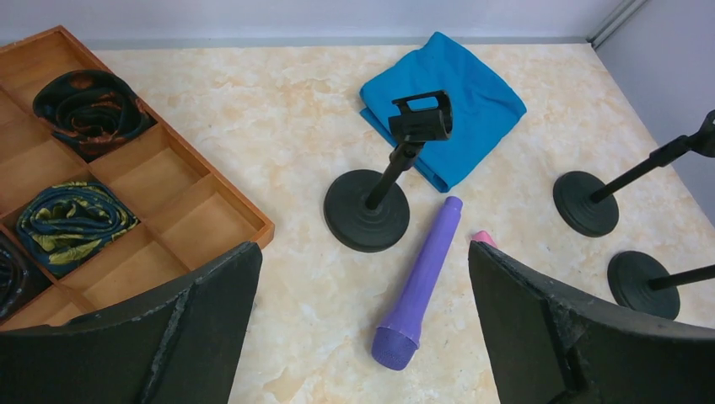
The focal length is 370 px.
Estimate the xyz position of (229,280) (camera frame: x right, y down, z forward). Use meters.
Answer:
(-0.042, 0.025, 0.115)

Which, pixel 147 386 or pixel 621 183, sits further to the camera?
pixel 621 183

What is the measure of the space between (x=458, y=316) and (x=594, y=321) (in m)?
0.40

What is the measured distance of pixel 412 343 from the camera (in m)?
0.38

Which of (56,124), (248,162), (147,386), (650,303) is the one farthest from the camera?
(650,303)

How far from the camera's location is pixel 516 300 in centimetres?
10.3

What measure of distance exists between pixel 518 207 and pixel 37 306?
57.3 centimetres

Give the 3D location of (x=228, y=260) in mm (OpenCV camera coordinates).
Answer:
(-43, 19, 117)

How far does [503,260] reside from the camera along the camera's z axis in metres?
0.12

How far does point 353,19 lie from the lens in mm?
601

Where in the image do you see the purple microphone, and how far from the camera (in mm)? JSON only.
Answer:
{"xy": [424, 279], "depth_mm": 421}

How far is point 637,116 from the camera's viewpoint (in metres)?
0.73

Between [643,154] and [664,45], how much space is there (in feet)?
0.78

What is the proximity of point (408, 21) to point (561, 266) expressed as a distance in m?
0.48

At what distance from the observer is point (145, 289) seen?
368mm

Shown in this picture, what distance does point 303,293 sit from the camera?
1.354 ft

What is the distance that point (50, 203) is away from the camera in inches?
12.89

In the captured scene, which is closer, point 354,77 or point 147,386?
point 147,386
